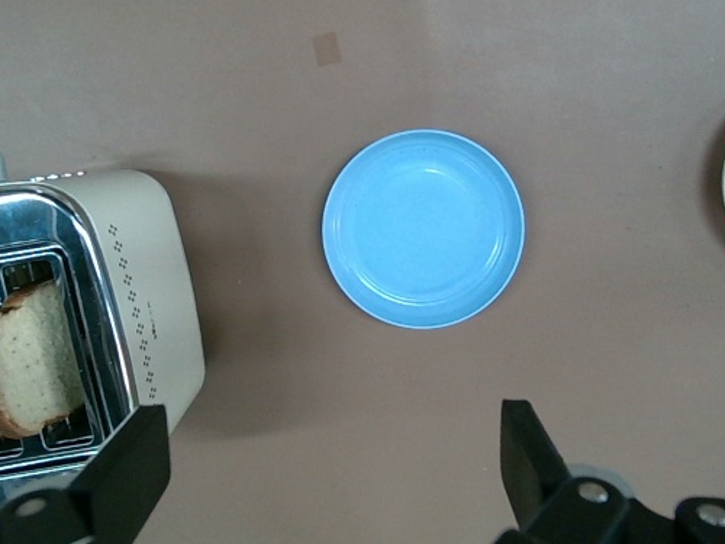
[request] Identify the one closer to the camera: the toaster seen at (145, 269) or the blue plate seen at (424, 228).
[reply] toaster
